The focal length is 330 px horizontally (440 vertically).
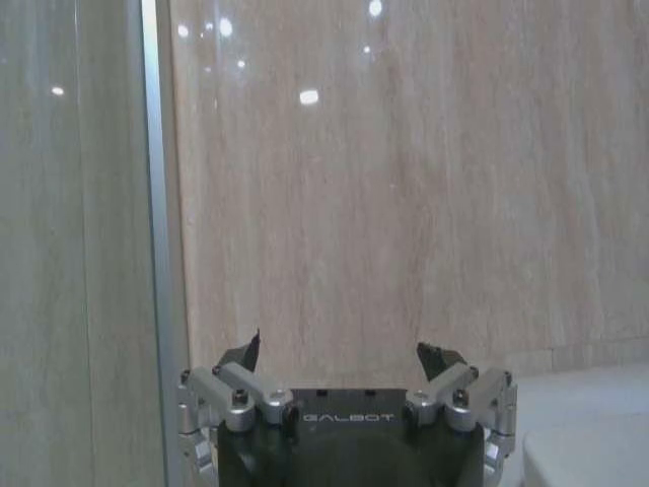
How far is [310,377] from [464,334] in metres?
0.249

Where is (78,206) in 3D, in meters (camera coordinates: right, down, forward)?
(-0.385, -0.052, 0.515)

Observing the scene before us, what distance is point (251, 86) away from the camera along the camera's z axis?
54.1 cm

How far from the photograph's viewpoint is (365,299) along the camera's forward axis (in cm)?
51.7

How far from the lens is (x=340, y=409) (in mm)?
124

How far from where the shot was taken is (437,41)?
551mm

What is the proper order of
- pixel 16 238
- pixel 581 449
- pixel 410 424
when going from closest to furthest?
1. pixel 410 424
2. pixel 581 449
3. pixel 16 238

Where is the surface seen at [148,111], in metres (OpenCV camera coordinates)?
(-0.264, -0.156, 0.493)

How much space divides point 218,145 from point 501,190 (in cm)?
46.2

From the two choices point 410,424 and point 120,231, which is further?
point 120,231

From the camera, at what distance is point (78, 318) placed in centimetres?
53.8

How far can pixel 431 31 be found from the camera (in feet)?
1.811

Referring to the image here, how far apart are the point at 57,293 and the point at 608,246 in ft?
2.900

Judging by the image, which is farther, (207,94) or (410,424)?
(207,94)

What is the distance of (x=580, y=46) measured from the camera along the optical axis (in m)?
0.543

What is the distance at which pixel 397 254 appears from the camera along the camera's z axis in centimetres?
52.7

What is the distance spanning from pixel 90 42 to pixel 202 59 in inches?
6.63

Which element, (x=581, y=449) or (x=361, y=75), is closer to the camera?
(x=581, y=449)

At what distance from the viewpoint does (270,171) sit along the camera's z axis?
1.737 ft

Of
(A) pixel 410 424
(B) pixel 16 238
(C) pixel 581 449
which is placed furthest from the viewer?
(B) pixel 16 238

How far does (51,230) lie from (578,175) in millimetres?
837

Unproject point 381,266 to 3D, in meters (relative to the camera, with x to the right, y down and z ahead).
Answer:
(0.089, 0.019, 0.524)

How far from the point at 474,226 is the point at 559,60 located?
256 mm
